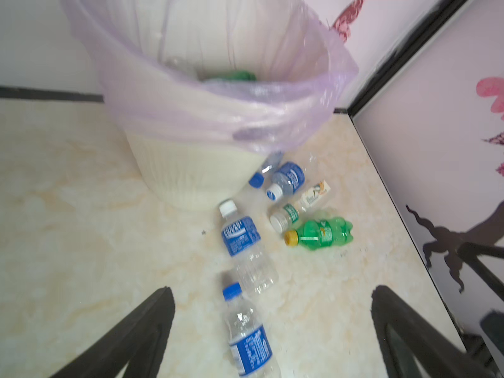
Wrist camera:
In the wrist camera image, what side-to-side and up-down translation aligns the tool tip with the blue-capped bottle at (249, 344)?
[a] 29 mm to the left, then 253 mm up
[b] 29 mm to the right, then 253 mm down
[c] 29 mm to the right, then 253 mm up
[d] 29 mm to the left, then 253 mm down
d
Give the lateral move that would center the gripper on the bottle cap at (232, 290).
[a] 60 mm to the left
[b] 60 mm to the right
a
side-to-side offset of the yellow-capped green bottle at (318, 234) from fingertips
[a] 103 mm to the left
[b] 103 mm to the right
b
